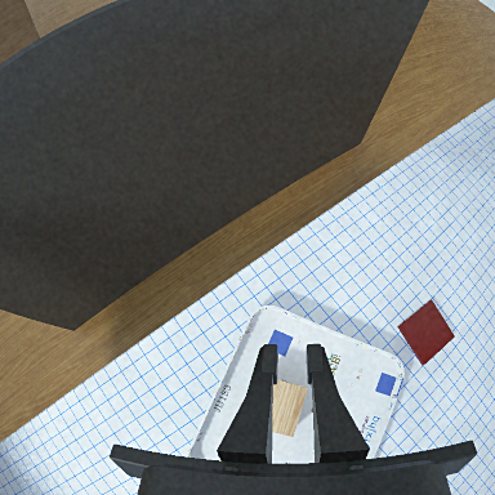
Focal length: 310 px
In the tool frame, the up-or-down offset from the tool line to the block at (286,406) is 14.4 centimeters down.
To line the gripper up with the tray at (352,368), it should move 6.1 centimeters to the right and 14.9 centimeters down.
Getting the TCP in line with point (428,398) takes 14.9 centimeters to the right and 18.8 centimeters down.
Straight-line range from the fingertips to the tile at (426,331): 24.3 centimeters.
